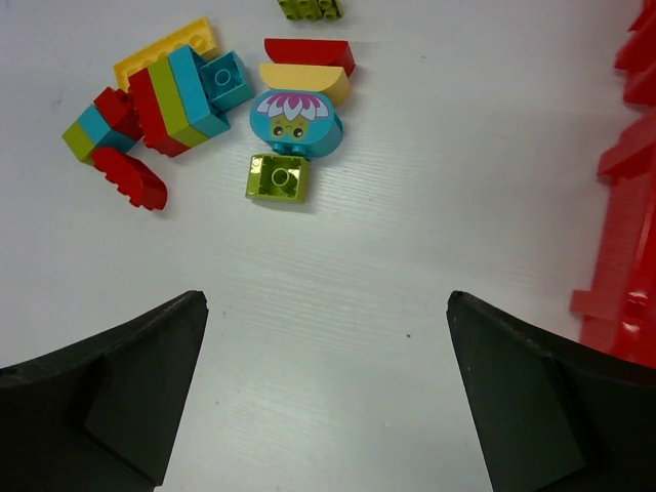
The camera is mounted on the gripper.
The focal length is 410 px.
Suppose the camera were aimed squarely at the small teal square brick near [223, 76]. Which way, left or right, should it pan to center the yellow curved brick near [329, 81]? right
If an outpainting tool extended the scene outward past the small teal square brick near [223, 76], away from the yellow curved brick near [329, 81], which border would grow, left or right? left
